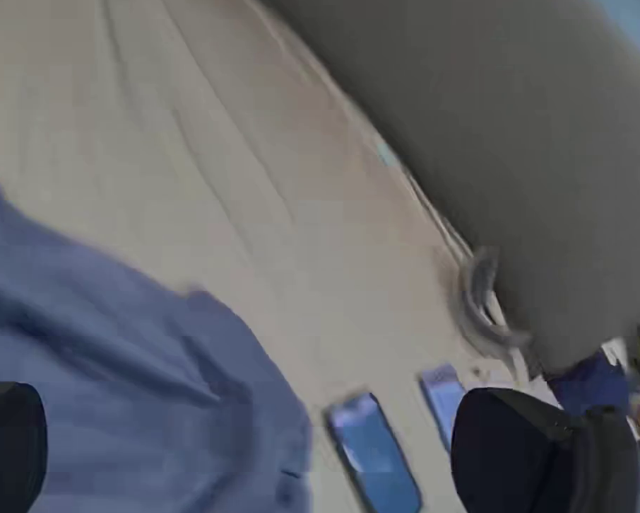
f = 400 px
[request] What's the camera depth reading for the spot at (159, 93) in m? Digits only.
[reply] 0.484
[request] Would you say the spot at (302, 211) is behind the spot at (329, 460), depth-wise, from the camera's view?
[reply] Yes
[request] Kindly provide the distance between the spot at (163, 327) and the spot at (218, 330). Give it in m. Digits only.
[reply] 0.056
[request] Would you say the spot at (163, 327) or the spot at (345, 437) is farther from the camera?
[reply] spot at (345, 437)
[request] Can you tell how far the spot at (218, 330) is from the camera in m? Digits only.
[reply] 0.366
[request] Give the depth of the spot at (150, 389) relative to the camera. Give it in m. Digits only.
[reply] 0.292
